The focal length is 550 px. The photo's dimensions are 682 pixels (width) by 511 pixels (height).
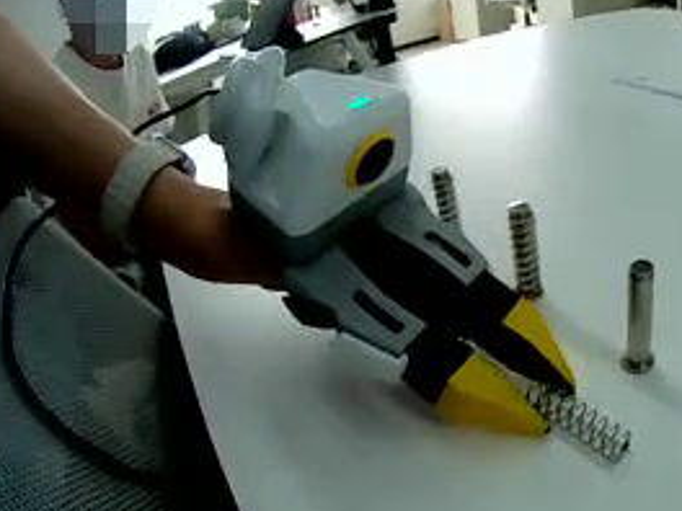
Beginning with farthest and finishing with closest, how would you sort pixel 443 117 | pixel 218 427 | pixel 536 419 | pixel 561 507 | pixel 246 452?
1. pixel 443 117
2. pixel 218 427
3. pixel 246 452
4. pixel 536 419
5. pixel 561 507

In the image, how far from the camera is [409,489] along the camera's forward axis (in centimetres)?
22.1

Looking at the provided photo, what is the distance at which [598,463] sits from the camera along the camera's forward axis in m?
0.20

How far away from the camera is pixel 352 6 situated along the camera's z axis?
4.053ft

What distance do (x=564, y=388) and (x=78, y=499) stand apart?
0.24m

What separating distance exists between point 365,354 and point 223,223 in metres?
0.11

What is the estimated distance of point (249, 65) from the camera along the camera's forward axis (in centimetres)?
21.2

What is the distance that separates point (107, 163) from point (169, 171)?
40 mm

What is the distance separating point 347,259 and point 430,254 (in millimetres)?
40

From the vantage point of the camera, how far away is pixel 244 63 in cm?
21.3

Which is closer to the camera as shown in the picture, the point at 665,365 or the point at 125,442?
the point at 665,365

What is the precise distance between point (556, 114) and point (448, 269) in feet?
1.28

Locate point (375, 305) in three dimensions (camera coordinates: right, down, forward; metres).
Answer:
(0.015, 0.022, 0.236)

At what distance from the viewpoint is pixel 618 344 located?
9.87 inches

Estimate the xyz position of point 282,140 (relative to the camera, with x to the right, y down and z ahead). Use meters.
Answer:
(-0.024, -0.044, 0.213)

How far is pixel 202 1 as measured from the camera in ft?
13.11

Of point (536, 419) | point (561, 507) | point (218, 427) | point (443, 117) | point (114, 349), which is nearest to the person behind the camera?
point (561, 507)

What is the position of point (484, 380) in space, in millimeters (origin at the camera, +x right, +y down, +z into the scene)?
(59, 53, 220)

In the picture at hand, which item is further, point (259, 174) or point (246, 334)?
point (246, 334)

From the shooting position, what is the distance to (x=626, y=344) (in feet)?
0.82

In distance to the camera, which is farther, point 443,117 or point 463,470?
point 443,117

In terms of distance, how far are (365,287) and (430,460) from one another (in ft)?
0.27

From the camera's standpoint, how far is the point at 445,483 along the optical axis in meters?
0.22
